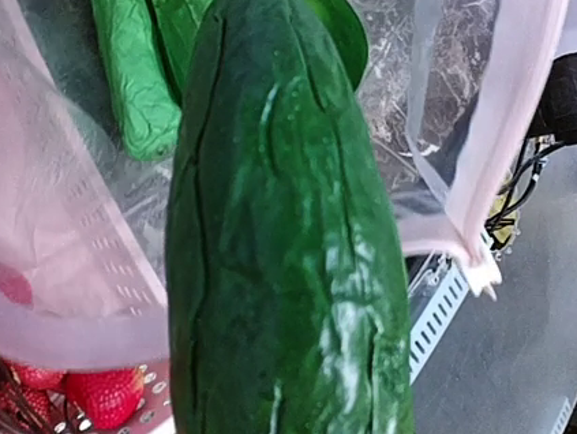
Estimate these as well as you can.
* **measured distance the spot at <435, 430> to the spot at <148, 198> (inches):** 14
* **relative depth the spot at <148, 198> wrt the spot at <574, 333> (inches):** -12
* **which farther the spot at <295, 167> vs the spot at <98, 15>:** spot at <98, 15>
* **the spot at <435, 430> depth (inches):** 16
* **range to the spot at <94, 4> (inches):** 8
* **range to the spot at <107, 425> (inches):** 7
